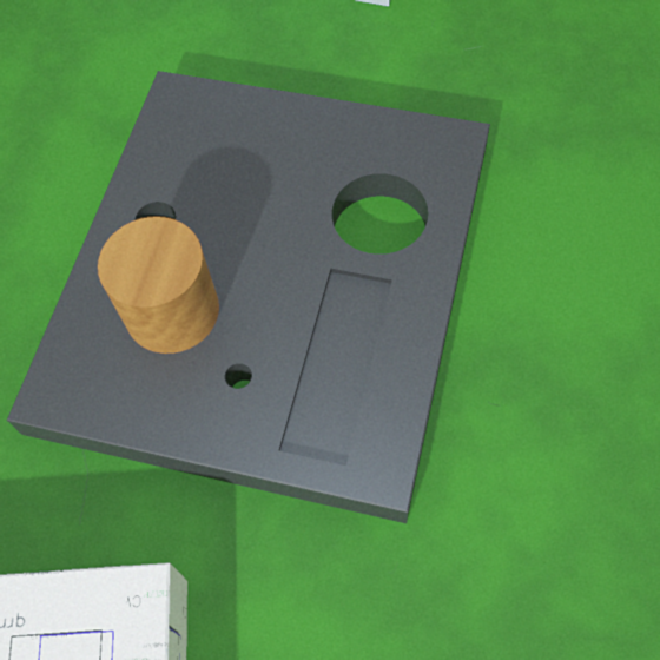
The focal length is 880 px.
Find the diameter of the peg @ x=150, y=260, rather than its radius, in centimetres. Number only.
3.5
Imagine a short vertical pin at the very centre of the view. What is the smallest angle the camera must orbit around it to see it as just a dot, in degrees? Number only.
27
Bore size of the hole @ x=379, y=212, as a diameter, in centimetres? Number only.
3.7
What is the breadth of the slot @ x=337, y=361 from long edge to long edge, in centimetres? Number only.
2.4
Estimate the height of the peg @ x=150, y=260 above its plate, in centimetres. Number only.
3.5
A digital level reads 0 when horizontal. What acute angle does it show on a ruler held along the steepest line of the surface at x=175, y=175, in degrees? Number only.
0
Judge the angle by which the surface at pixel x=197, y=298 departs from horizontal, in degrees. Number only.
90
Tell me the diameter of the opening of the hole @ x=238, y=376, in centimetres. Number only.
1.0
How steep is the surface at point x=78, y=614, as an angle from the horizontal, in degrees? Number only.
0
